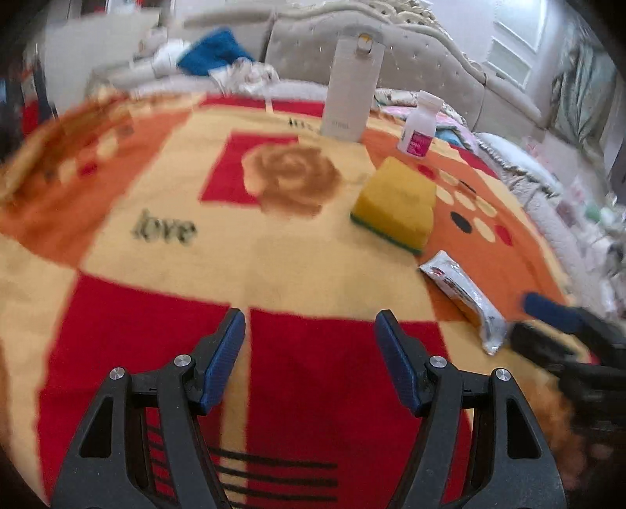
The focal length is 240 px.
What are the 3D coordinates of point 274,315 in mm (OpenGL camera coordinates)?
(-19, -33, -129)

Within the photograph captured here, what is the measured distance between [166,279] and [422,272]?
0.177 meters

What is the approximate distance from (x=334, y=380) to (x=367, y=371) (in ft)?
0.062

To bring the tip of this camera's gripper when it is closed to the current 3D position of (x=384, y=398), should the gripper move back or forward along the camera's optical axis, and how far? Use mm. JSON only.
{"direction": "back", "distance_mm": 26}

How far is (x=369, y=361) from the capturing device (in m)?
0.118

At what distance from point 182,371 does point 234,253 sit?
9.4cm

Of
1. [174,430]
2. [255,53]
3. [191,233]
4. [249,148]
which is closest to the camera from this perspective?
[174,430]

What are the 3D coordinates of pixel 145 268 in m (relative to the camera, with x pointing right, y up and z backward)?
(-0.106, -0.008, -0.130)

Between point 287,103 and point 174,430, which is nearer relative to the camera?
point 174,430

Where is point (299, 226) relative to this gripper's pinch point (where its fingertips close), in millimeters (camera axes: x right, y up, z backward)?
(-7, 56, -46)

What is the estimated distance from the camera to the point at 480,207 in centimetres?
26.3

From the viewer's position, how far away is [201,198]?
18.1 centimetres

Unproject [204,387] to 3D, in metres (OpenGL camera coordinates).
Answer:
(-0.034, -0.043, -0.065)

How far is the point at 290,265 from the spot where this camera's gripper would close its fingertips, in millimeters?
38

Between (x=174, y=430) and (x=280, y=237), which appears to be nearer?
(x=174, y=430)

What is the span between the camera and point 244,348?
0.370 ft

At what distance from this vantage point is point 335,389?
0.105m

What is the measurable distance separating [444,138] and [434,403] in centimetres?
103.6

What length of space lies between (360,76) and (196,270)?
286 mm

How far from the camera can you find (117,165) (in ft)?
0.630

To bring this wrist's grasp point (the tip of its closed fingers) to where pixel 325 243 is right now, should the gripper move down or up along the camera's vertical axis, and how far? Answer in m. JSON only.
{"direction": "up", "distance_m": 0.044}

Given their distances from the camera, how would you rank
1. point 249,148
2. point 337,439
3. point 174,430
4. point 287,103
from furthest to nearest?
point 287,103, point 249,148, point 337,439, point 174,430

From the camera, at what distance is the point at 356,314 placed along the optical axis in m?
0.137

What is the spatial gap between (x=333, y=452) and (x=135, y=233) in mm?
188

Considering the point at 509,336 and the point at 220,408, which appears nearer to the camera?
the point at 220,408

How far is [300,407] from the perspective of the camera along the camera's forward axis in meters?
0.097

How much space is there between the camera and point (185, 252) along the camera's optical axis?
14.5 cm
